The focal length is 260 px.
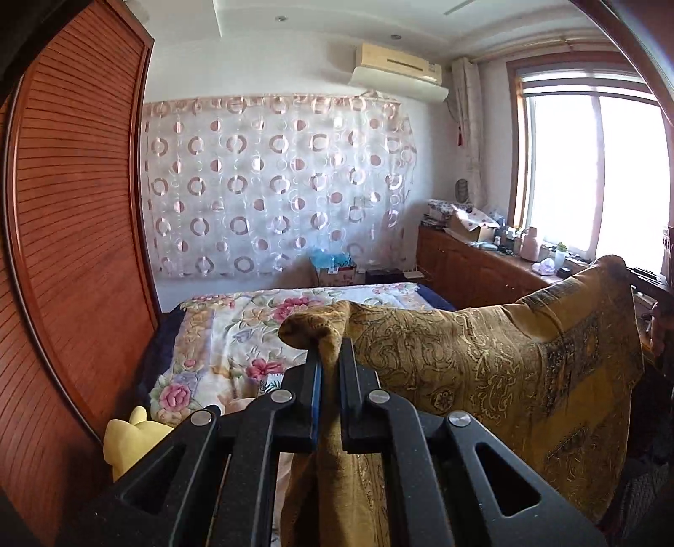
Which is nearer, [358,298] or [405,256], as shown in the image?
[358,298]

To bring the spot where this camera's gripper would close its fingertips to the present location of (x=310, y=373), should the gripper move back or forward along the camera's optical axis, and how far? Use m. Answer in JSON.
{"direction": "back", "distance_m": 0.040}

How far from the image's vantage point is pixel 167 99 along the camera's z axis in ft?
4.107

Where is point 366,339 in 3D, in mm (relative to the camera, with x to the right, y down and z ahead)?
(20, 31, 140)

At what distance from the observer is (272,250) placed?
1.922 metres

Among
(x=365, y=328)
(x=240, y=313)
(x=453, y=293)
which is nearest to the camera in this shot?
(x=365, y=328)

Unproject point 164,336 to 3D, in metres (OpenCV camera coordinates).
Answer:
(-0.690, 0.223, 0.906)

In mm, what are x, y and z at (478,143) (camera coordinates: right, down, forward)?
(1195, -1124, 1635)

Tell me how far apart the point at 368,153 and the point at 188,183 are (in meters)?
1.358

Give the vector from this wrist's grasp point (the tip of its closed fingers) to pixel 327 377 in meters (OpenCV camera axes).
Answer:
(-0.001, 0.002, -0.034)

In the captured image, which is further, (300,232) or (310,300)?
(300,232)

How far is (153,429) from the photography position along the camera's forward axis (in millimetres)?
371

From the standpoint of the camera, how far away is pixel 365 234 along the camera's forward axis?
2.065 metres

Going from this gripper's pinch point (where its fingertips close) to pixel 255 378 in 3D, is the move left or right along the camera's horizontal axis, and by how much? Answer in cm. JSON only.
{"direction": "left", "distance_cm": 23.4}

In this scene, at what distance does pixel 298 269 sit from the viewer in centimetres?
203.2

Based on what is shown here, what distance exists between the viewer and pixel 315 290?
1.425 meters

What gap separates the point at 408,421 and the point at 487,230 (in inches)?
75.29

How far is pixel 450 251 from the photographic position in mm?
1840

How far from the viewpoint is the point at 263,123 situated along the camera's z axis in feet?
5.048

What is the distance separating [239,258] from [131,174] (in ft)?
3.855

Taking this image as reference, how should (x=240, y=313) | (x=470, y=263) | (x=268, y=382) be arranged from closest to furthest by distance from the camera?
(x=268, y=382) → (x=240, y=313) → (x=470, y=263)

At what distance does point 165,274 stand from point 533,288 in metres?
2.502

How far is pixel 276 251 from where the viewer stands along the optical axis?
1935 millimetres

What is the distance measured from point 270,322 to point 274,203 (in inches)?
40.33

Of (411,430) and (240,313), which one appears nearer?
(411,430)

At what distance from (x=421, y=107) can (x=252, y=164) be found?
1.488 meters

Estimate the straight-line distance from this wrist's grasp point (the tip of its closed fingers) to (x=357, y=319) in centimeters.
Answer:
2.6
